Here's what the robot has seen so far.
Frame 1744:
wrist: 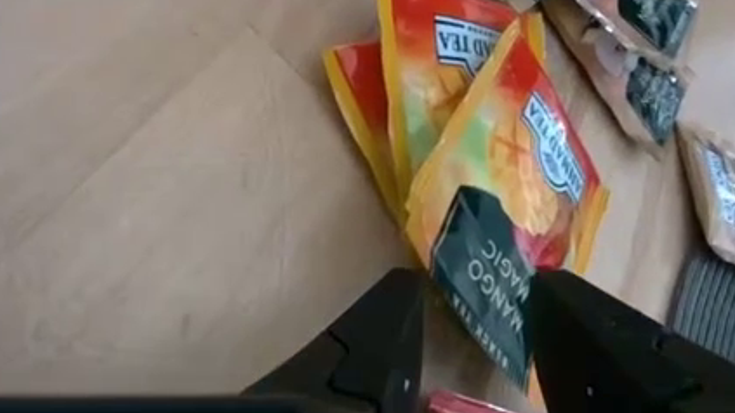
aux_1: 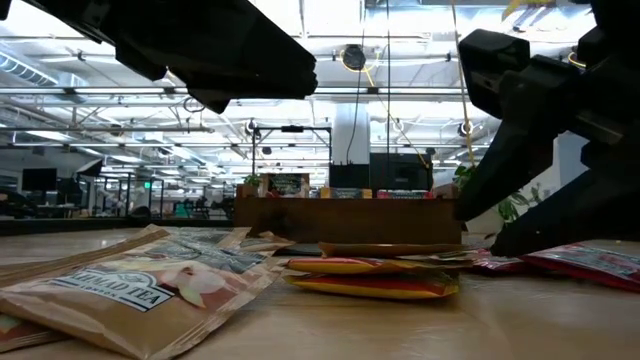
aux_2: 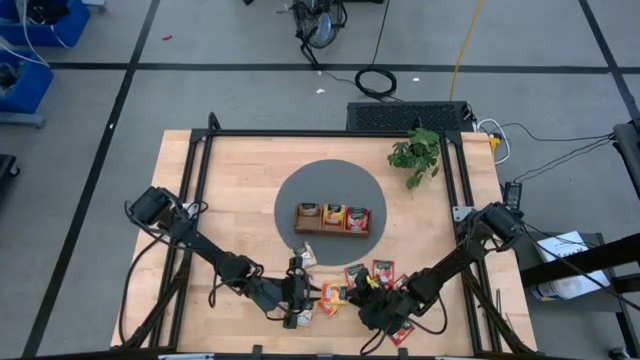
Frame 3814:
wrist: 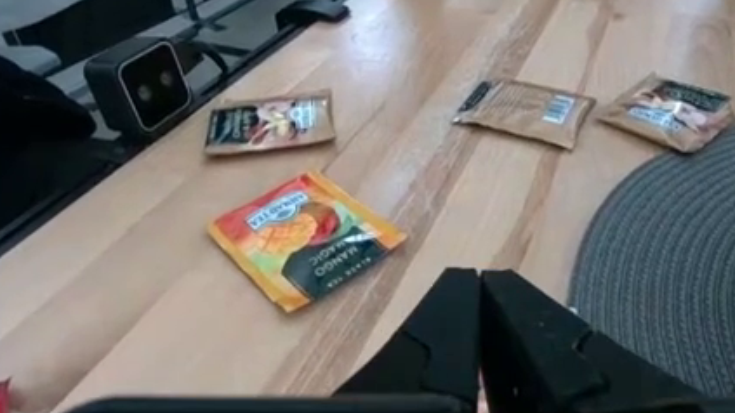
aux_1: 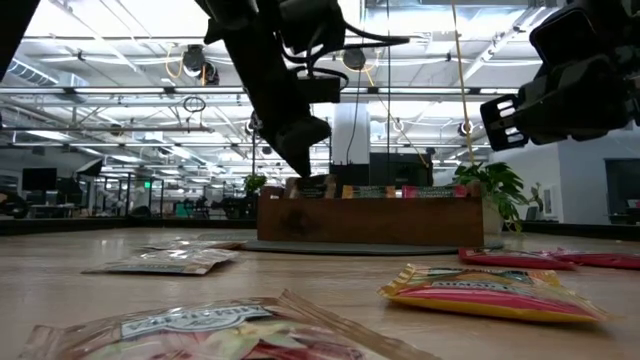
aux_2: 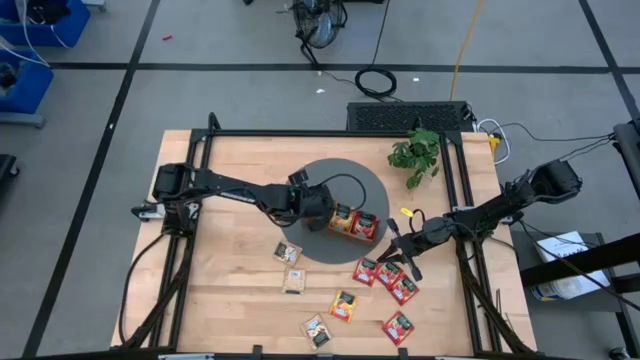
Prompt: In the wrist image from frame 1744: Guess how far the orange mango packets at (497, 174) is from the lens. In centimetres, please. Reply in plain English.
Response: About 11.8 centimetres from the camera.

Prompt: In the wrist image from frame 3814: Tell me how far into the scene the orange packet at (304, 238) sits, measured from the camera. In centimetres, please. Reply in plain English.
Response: The orange packet at (304, 238) sits about 27.0 centimetres away.

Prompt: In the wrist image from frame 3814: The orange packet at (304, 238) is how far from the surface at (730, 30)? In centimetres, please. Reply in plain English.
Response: 38.1 centimetres or so.

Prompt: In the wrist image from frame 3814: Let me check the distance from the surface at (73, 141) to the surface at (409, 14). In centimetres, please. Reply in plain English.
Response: Best guess: 27.5 centimetres.

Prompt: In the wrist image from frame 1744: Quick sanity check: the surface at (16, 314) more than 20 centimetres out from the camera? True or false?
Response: False.

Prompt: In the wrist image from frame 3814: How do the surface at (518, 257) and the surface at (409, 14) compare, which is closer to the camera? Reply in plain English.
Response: The surface at (518, 257) is in front.

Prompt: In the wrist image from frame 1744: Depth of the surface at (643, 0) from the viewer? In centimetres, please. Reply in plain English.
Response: 18.3 centimetres or so.

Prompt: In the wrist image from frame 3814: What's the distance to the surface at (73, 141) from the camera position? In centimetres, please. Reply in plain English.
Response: Looks like 37.6 centimetres.

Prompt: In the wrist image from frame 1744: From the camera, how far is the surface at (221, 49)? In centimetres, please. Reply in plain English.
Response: It's about 10.2 centimetres away.

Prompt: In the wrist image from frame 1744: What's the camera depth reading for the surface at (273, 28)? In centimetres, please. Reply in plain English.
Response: It's about 10.9 centimetres away.

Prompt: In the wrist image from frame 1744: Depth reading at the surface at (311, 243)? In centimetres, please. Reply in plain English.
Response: Close to 10.6 centimetres.

